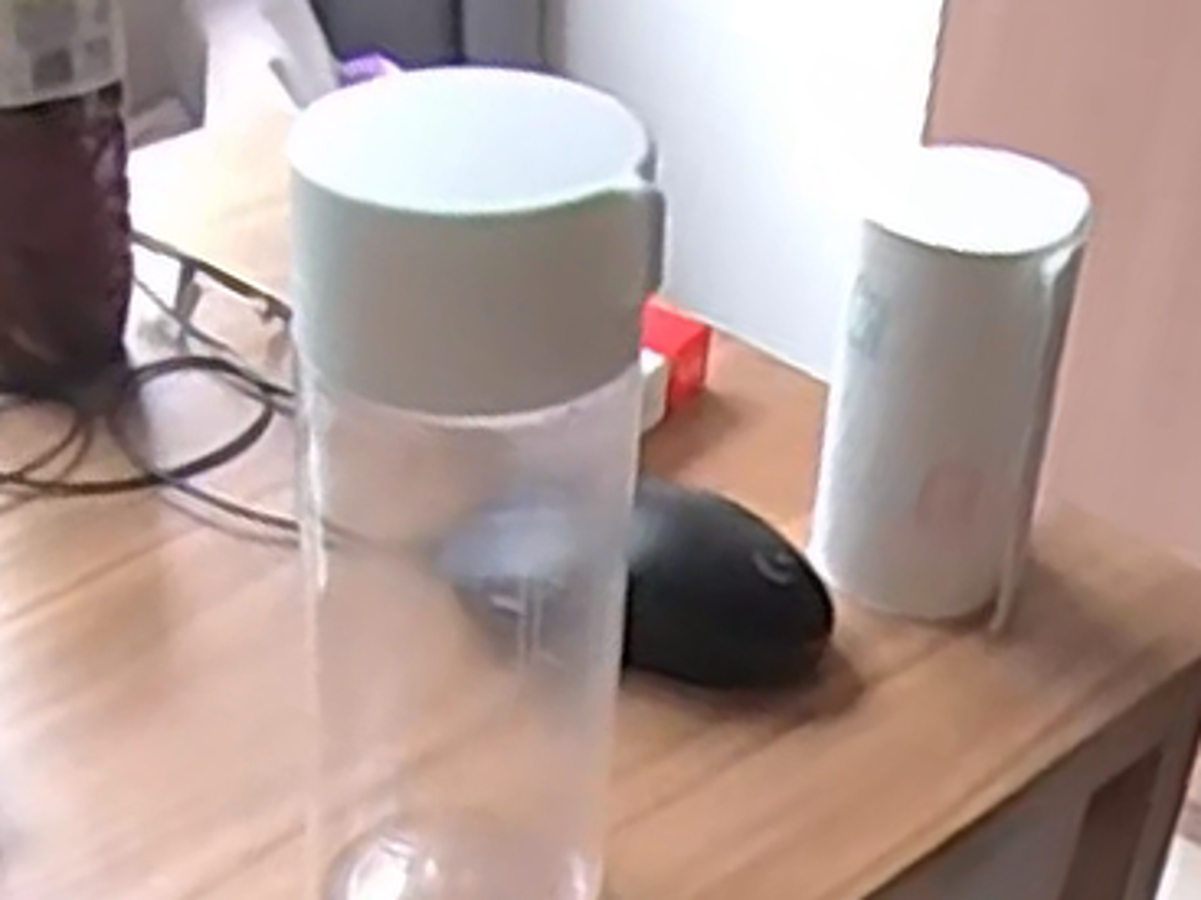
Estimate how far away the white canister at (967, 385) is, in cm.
58.4
